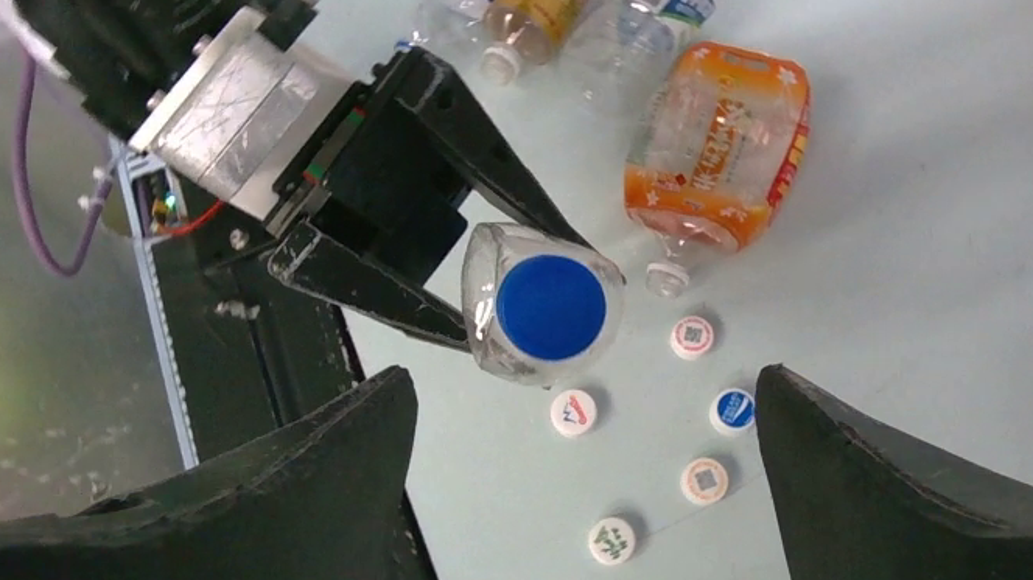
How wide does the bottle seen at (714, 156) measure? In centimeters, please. about 11.4 cm
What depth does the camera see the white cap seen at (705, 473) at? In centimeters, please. about 43.3 cm
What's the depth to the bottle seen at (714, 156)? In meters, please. about 0.488 m
